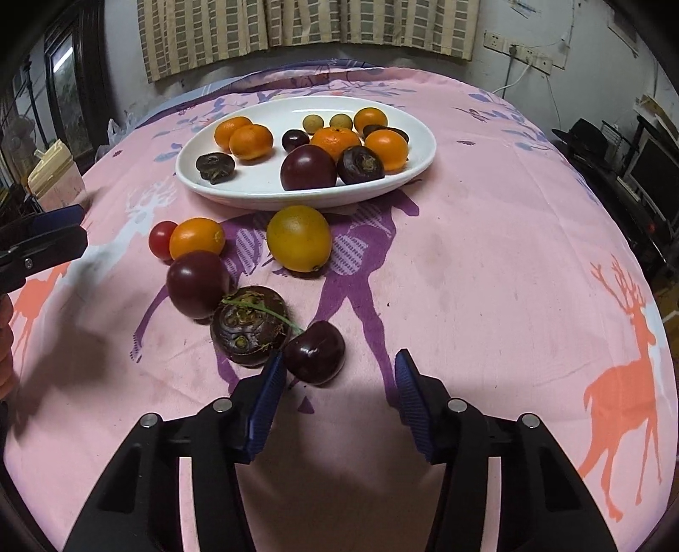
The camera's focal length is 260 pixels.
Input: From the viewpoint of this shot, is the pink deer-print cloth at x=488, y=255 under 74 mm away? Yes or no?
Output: no
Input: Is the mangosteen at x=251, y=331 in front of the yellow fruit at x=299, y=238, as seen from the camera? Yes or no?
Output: yes
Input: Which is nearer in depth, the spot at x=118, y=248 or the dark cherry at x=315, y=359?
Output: the dark cherry at x=315, y=359
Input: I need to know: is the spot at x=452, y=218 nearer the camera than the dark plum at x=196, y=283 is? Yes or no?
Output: no
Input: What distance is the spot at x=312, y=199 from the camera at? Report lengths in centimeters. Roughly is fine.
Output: 15 cm
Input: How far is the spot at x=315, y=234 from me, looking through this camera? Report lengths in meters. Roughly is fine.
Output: 0.14 m
